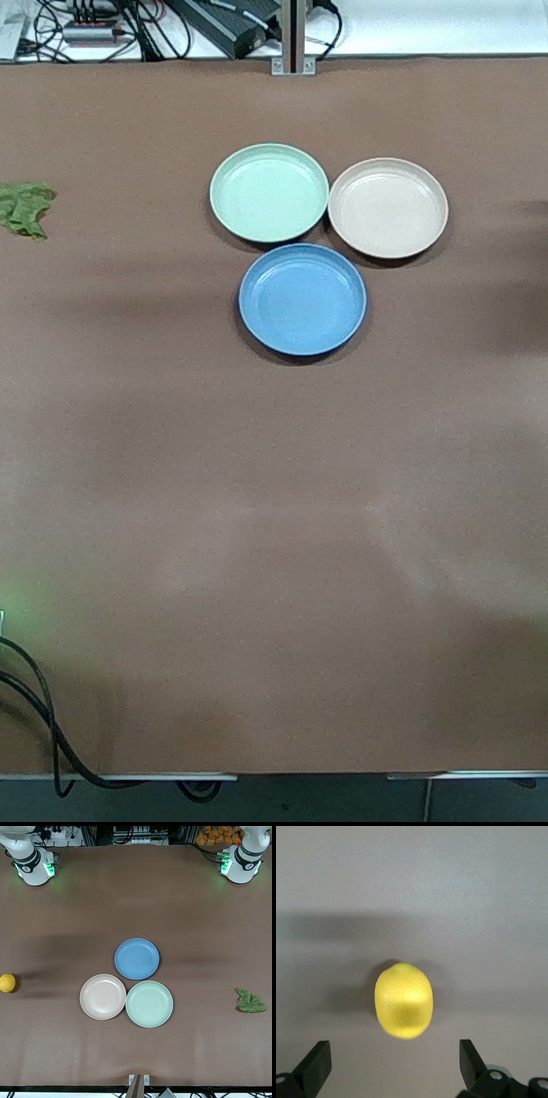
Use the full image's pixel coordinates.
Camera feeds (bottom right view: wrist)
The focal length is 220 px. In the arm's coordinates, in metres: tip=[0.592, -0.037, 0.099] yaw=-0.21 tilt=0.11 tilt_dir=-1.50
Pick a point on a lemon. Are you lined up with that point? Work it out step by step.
Lemon: at (403, 1000)
Where the gripper would land: (396, 1019)
Offset right in the picture ≈ 0.007 m
Offset up in the picture ≈ 0.018 m
Picture right, in the arm's axes = (cos(yaw), sin(yaw)) = (cos(-0.21), sin(-0.21)) = (0.978, -0.208)
Picture up, in the arm's axes = (-sin(yaw), cos(yaw)) = (0.208, 0.978)
Move = offset right * picture right + offset up * picture up = 0.007 * (0.978, -0.208) + 0.018 * (0.208, 0.978) = (0.011, 0.016) m
Goal = tip + move = (0.592, -0.037) + (0.011, 0.016) = (0.603, -0.021) m
Length of the move = sqrt(0.011^2 + 0.016^2) = 0.019 m
Lined up (within 0.02 m)? 0.019 < 0.02, so yes
